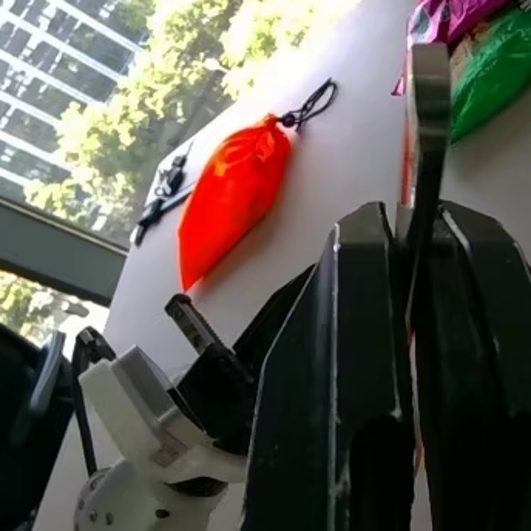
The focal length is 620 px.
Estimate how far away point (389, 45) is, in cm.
61.3
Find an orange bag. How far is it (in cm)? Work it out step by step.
Pixel: (240, 182)
Edge pixels: (210, 158), (277, 196)
Apparent size = √((277 − 210)² + (196 − 158)²) = 77 px
Real size ≈ 8.2 cm
Distance from the camera = focal length × real size / apparent size = 620 × 8.2 / 77 = 66.0 cm
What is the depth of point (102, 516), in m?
0.30
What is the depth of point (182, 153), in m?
0.93
